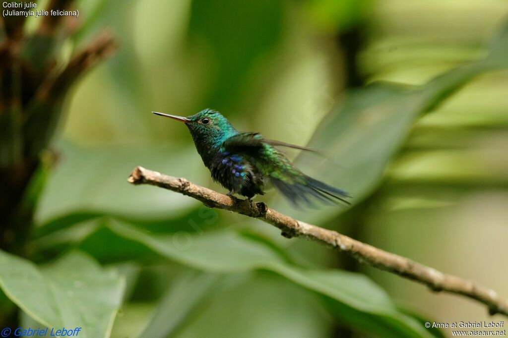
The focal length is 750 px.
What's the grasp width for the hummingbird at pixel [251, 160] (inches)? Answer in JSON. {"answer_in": 0.9}
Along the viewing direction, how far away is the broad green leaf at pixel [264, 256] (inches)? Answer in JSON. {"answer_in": 14.5}
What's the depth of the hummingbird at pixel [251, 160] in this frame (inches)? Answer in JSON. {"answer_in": 10.9}
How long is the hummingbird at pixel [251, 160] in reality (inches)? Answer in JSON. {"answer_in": 3.1}
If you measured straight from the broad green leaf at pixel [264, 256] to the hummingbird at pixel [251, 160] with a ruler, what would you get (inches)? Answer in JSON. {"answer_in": 4.1}
